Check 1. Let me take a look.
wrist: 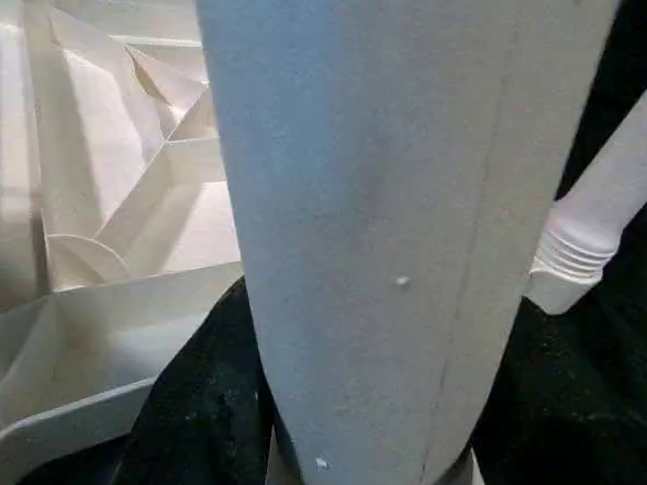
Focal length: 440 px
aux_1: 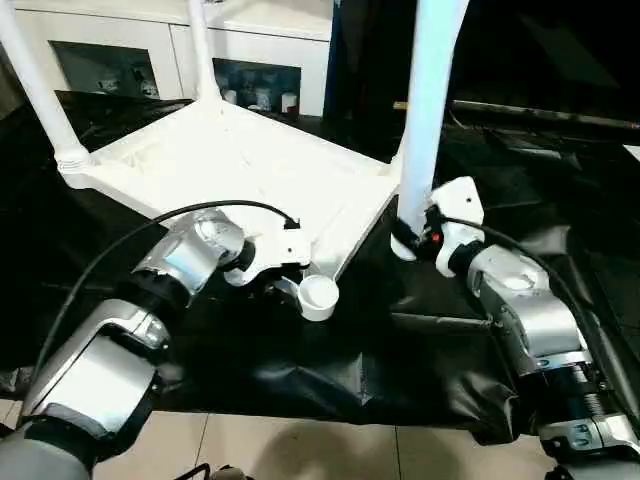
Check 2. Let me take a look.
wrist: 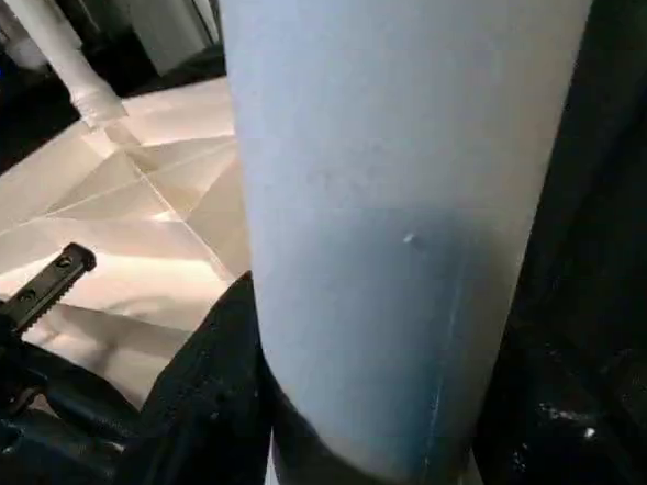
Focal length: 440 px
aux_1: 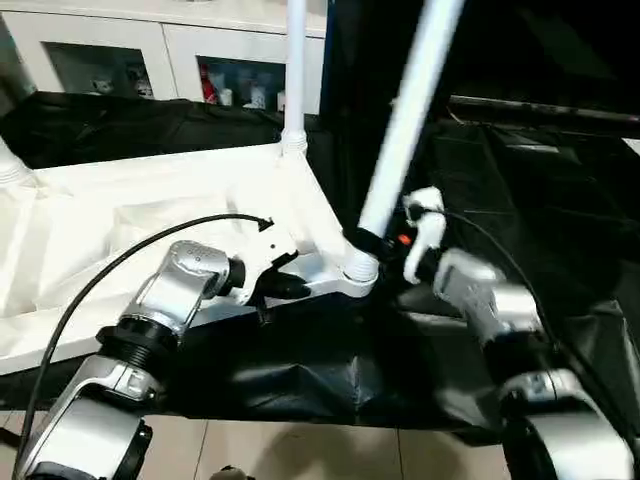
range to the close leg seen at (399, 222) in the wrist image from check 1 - 4.8 centimeters.
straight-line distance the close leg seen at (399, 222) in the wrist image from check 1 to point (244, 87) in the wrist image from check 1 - 2.2 centimeters.
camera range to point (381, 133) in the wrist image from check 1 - 4.3 centimeters.
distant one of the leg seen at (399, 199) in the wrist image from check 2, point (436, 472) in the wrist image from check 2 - Point (436, 472) in the wrist image from check 2.
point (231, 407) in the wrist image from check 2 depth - 6.5 centimeters.
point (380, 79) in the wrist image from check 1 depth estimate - 4.1 centimeters.
